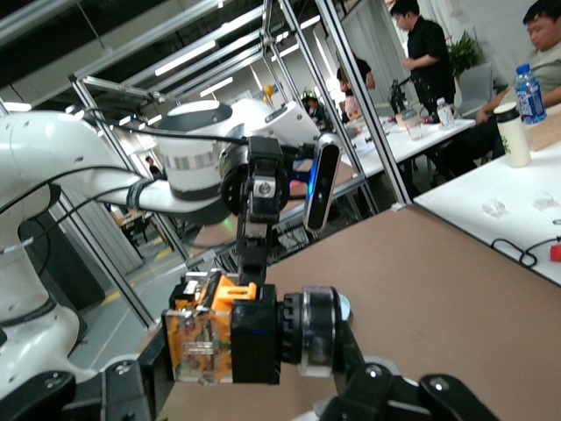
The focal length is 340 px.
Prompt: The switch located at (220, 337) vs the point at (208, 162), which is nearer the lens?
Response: The switch located at (220, 337).

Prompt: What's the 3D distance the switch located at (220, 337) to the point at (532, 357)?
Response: 67.1cm.

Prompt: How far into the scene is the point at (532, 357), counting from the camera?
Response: 57.7cm.

